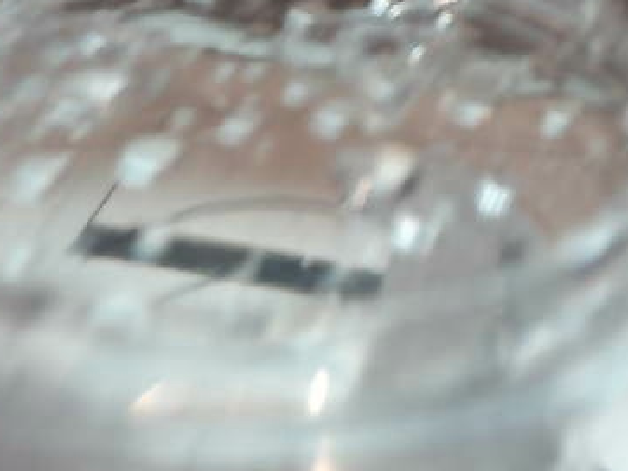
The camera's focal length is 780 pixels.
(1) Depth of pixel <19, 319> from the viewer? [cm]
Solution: approx. 21.2cm
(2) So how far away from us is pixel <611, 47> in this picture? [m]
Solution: approx. 0.312m
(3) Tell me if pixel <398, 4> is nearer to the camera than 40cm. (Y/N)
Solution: Y
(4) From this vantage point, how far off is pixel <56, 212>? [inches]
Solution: approx. 9.8in
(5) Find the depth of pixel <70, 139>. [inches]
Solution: approx. 10.8in
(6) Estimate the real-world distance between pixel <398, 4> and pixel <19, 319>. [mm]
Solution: approx. 190mm
